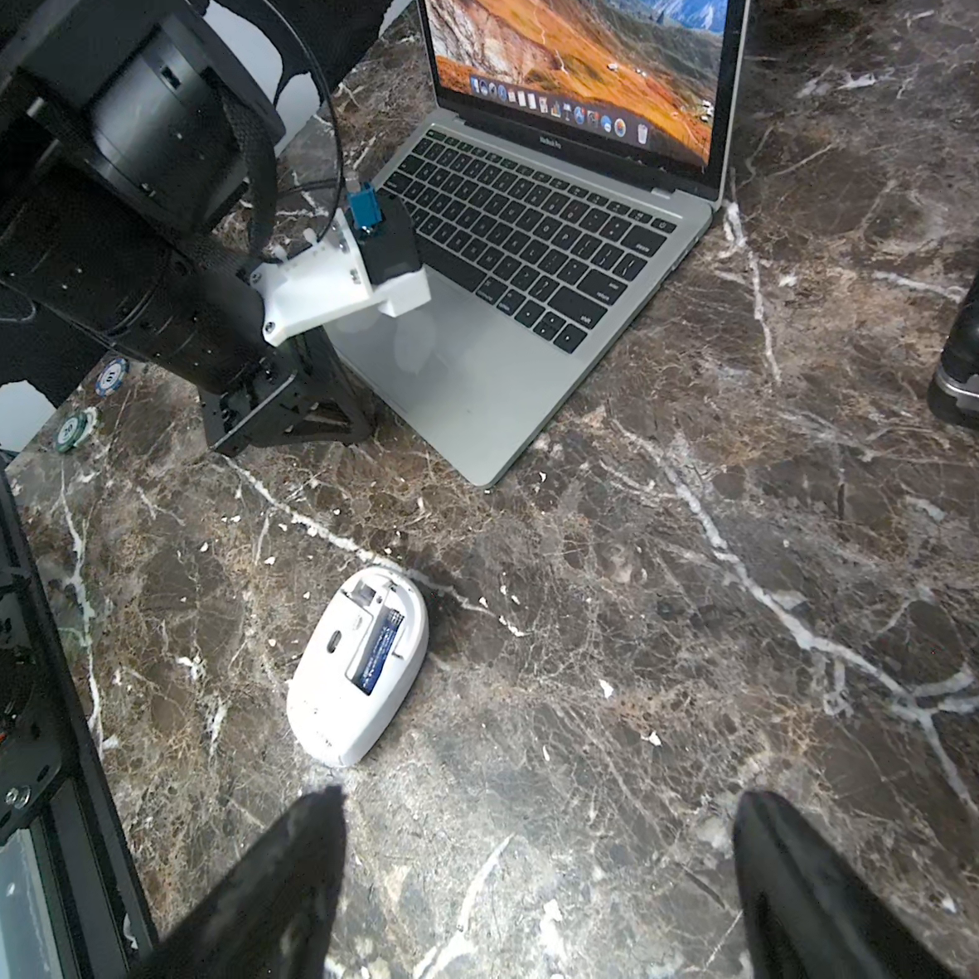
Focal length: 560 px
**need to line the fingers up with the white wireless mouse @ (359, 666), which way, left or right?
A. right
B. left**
B

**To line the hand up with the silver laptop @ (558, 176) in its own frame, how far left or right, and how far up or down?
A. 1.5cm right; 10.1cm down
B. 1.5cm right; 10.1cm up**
B

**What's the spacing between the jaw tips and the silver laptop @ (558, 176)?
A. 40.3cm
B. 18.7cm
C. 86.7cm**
A

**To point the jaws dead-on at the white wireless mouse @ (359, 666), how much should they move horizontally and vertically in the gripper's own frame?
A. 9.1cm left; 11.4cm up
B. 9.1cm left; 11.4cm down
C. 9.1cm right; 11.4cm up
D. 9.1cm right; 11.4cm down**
B

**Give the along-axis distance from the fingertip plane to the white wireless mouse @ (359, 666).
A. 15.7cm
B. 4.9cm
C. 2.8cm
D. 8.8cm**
A

